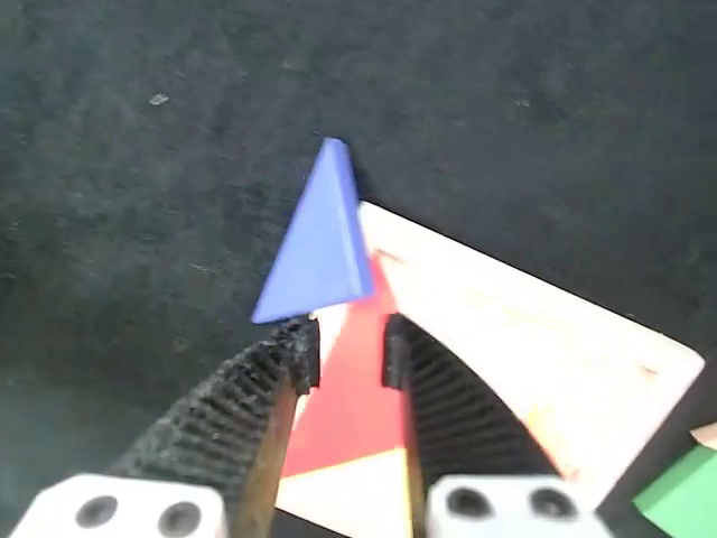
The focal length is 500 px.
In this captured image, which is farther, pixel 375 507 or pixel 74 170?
pixel 375 507

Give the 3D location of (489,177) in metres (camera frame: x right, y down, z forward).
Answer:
(0.035, -0.027, 0.151)

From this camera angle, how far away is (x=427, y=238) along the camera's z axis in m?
0.157

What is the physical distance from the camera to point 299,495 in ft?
0.631

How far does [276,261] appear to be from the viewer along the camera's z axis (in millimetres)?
163

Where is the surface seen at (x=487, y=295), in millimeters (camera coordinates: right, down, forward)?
(38, 8, 163)

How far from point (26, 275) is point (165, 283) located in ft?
0.153

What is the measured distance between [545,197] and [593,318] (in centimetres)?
4.4

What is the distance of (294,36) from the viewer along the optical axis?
0.140 metres

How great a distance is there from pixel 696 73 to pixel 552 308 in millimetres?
78

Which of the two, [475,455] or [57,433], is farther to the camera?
[57,433]

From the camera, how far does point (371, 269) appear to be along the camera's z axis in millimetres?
161

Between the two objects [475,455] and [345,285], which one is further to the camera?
[345,285]

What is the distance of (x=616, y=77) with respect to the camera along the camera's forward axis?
0.141m

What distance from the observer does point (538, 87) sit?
142mm

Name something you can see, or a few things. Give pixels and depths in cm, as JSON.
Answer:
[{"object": "tray", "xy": [629, 349], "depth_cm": 16.7}, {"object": "dark blue triangle", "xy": [319, 248], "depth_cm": 15.2}]

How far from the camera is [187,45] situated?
14.2 cm

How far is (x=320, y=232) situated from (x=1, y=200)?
102 millimetres
